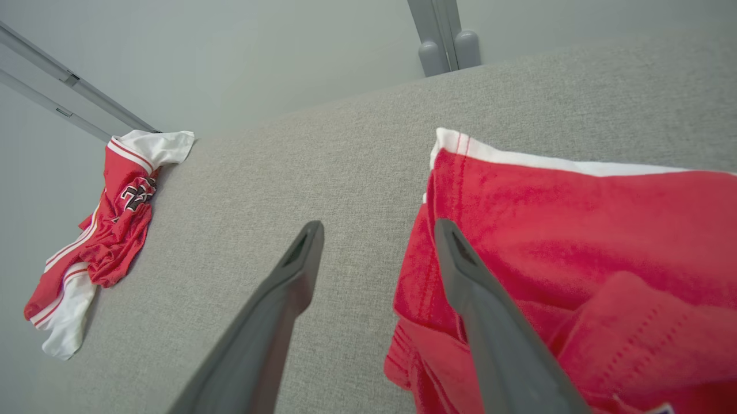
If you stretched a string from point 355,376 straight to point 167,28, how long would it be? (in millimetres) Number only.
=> 788
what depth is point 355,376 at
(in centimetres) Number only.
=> 17.1
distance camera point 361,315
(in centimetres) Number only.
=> 18.6
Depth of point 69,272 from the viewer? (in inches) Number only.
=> 13.9
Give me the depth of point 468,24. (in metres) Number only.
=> 0.481
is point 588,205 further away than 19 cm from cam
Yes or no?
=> No.
